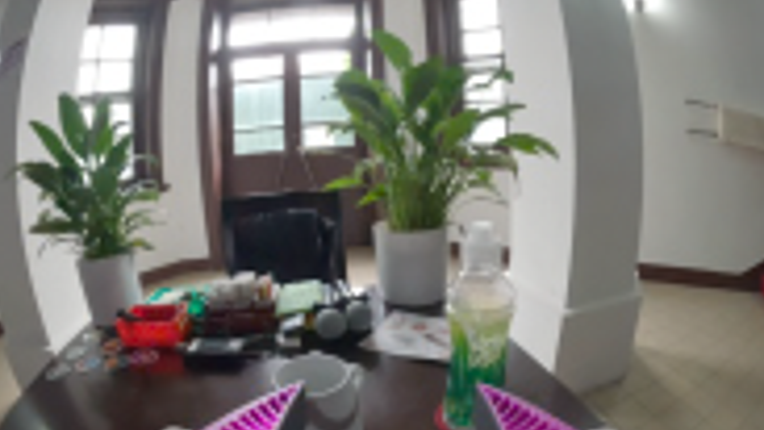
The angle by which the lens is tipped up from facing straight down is 81 degrees.
